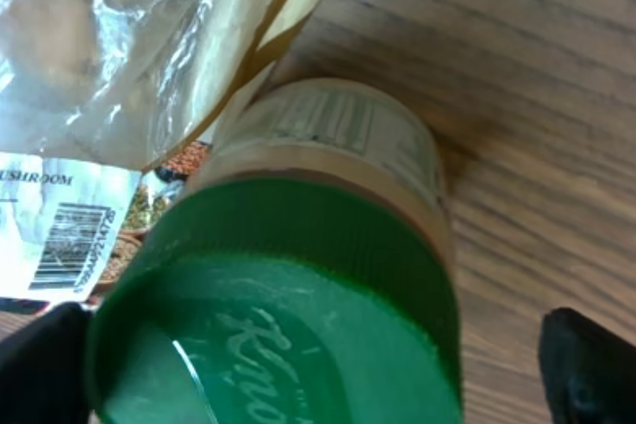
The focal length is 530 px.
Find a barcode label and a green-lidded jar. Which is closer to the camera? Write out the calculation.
Barcode label: at (80, 217), depth: about 12.9 cm
Green-lidded jar: at (276, 326), depth: about 7.4 cm
Compare the depths: 7.4 < 12.9
Closer: green-lidded jar
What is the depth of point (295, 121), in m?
0.110
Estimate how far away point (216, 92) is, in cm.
13.6
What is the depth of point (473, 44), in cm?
14.1
